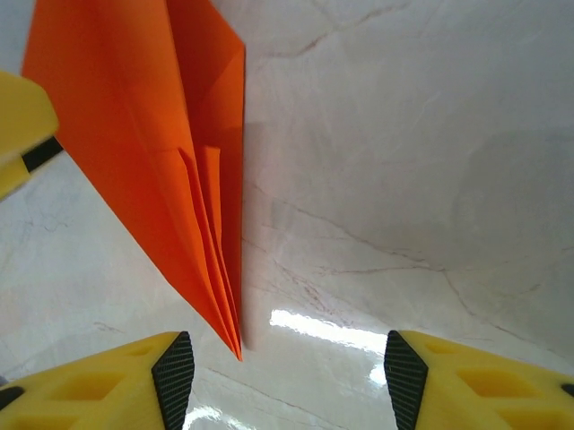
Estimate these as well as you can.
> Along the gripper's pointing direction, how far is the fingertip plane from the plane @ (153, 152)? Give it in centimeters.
7.8 cm
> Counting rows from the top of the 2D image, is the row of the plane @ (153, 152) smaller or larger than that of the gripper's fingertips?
Smaller
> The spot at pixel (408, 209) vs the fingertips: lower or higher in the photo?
Higher
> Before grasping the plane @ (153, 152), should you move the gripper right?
Nope
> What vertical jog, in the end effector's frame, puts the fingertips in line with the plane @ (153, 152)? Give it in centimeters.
3.1 cm up
